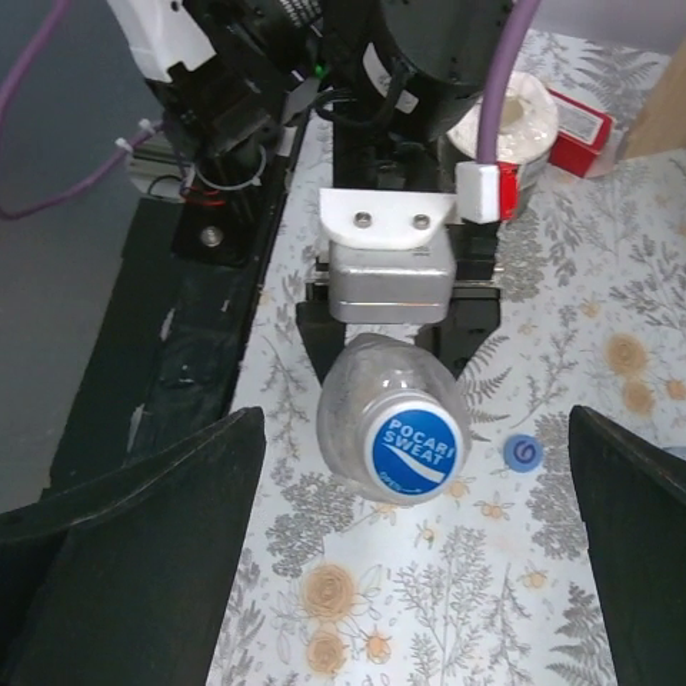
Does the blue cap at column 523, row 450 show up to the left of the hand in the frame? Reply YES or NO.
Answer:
NO
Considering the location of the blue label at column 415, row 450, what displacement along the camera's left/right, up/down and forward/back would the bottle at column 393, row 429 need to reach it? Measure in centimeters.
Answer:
right by 0.6, down by 0.6 and forward by 0.1
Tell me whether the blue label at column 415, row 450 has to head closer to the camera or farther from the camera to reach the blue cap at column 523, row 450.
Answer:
farther
